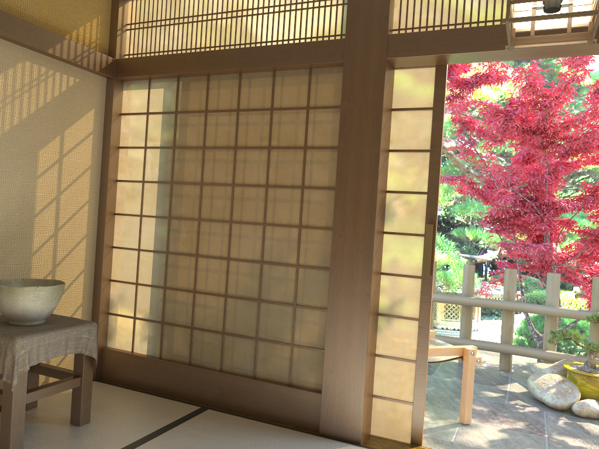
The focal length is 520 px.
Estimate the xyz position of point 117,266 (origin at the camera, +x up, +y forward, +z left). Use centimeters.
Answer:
(-31, 388, 136)

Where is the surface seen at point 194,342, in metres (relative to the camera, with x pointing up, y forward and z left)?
(-0.81, 3.58, 0.72)

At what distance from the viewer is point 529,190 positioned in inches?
224

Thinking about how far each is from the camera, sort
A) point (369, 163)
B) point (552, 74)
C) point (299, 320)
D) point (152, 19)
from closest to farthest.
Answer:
point (369, 163), point (299, 320), point (152, 19), point (552, 74)

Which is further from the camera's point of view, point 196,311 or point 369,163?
point 196,311

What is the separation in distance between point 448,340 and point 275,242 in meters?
2.87

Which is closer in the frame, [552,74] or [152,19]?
[152,19]

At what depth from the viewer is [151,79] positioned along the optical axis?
3783 millimetres

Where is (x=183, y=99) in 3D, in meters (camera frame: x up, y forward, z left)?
(0.89, 3.67, 0.82)

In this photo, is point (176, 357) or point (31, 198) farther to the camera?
point (176, 357)

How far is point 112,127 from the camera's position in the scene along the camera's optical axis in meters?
3.82

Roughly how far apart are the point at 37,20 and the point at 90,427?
252 cm

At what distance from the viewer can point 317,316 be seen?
10.5ft

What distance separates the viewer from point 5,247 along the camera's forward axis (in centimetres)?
319

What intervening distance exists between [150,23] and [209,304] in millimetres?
2095

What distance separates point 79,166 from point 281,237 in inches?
61.3

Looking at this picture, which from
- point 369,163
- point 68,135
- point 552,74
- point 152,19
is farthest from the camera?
point 552,74

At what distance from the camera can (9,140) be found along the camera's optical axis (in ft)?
10.4

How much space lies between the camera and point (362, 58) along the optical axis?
3.03 meters

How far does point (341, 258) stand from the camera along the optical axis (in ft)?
10.0

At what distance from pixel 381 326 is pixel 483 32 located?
176cm

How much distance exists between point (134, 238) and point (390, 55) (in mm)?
2205

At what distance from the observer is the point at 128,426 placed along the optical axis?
301 cm
